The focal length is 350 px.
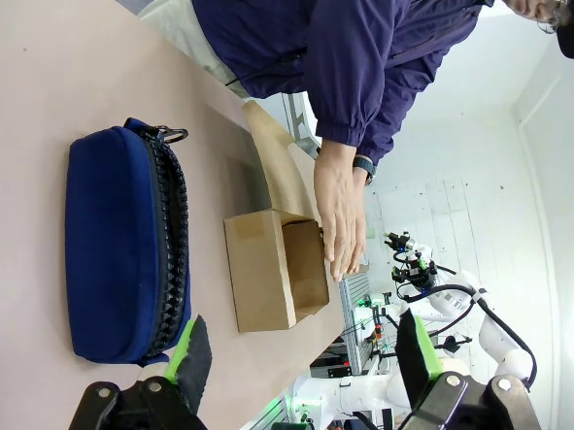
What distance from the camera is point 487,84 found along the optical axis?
8.460 ft

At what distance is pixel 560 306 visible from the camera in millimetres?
2707

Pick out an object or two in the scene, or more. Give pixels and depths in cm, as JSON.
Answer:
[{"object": "box", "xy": [262, 269], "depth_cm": 52.3}]

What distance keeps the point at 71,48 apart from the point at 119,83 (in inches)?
3.25

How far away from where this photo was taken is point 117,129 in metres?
0.272

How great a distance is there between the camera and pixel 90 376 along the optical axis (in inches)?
10.35

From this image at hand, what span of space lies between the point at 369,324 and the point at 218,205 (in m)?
1.753

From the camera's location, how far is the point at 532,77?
240.4cm

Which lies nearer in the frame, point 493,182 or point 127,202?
point 127,202

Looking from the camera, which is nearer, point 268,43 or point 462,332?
point 268,43

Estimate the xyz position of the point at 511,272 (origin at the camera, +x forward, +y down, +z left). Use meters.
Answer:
(3.014, 0.570, -2.252)

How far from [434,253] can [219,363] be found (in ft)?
10.651

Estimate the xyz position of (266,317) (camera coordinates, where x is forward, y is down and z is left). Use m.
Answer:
(0.514, 0.154, 0.030)

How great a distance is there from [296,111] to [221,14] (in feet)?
3.239

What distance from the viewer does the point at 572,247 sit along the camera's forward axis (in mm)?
2402

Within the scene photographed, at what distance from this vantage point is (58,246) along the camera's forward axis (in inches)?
10.46

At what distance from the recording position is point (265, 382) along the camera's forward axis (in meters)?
0.570

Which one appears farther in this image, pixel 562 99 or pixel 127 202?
pixel 562 99
